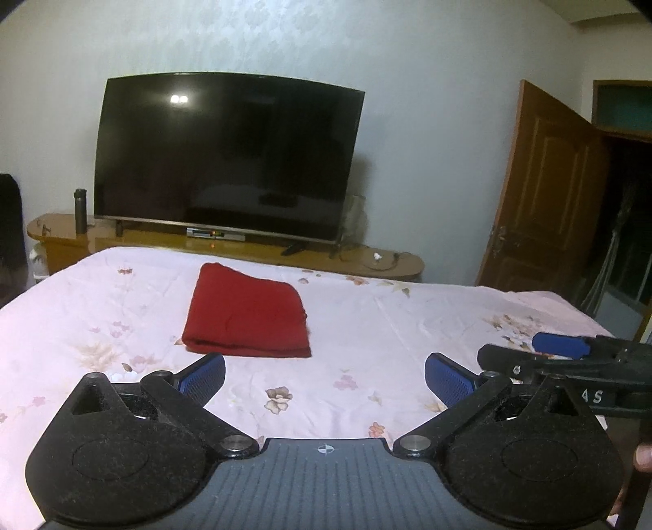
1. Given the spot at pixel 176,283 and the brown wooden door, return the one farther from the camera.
the brown wooden door
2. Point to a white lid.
not in this picture
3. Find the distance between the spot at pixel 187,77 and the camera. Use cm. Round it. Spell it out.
one hundred two centimetres
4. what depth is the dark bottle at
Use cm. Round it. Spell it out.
one hundred nine centimetres
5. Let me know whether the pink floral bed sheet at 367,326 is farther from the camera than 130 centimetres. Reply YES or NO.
NO
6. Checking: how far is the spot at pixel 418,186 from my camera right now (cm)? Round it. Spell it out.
one hundred sixty-one centimetres
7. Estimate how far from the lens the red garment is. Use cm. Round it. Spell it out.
sixty-one centimetres
